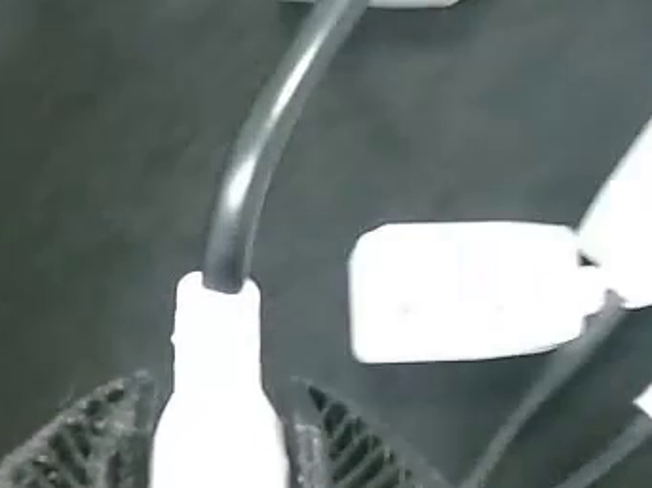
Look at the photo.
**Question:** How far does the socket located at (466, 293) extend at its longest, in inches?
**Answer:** Best guess, 2.2 inches.

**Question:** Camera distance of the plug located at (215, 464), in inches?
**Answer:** Depth: 4.7 inches.

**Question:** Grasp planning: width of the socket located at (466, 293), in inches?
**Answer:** 1.2 inches, roughly.

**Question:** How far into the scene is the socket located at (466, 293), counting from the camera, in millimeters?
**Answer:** Close to 190 millimeters.

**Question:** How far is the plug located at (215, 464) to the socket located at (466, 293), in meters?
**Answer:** They're about 0.089 meters apart.

